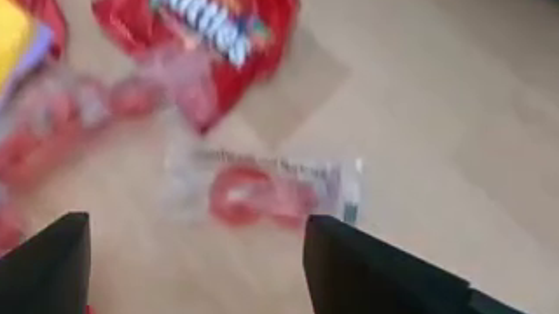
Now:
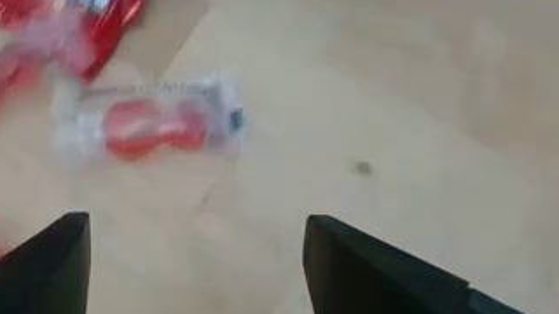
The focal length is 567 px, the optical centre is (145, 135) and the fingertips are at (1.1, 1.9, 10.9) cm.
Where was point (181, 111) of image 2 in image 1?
[295, 192]
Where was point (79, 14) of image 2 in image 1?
[210, 61]
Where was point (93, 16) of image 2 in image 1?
[225, 67]
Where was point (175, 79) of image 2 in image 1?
[295, 156]
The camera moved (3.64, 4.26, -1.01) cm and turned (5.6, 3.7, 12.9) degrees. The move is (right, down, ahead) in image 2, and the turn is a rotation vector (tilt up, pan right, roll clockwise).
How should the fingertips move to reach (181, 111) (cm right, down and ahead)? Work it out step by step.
In image 1: (295, 192)
Lens distortion: small
Corrected for the turn = (295, 192) rotated by (-5.6, -3.7, -12.9) degrees = (273, 216)
Parallax in y = 216 - 111 = 105 px
Pixels from centre = 216 - 135 = 81 px
Depth = (focal length · move down - pixels from centre · move ahead) / parallax = (567 · 4.26 - 81 · (-1.01)) / 105 = (2415.42 - (-81.81)) / 105 = 2497.23 / 105 = 23.8 cm
Right of the camera = (x - centre x) · depth / focal length = (181 - 145) · 23.8 / 567 = 1.5 cm
Down from the camera = (y - centre y) · depth / focal length = (111 - 135) · 23.8 / 567 = -1.0 cm
From the fingertips = (right, down, depth) - fingertips = (1.5, -1.0, 23.8) - (1.1, 1.9, 10.9) = (0.4, -2.9, 12.9) cm
Between the fingers? no
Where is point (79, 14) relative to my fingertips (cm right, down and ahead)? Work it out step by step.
In image 1: (210, 61)
Lens distortion: small
Corrected for the turn = (210, 61) rotated by (-5.6, -3.7, -12.9) degrees = (161, 108)
Parallax in y = 108 - 14 = 94 px
Pixels from centre = 108 - 135 = -27 px
Depth = (focal length · move down - pixels from centre · move ahead) / parallax = (567 · 4.26 - (-27) · (-1.01)) / 94 = (2415.42 - 27.27) / 94 = 2388.15 / 94 = 25.4 cm
Right of the camera = (x - centre x) · depth / focal length = (79 - 145) · 25.4 / 567 = -3.0 cm
Down from the camera = (y - centre y) · depth / focal length = (14 - 135) · 25.4 / 567 = -5.4 cm
From the fingertips = (right, down, depth) - fingertips = (-3.0, -5.4, 25.4) - (1.1, 1.9, 10.9) = (-4.1, -7.3, 14.5) cm
Between the fingers? no
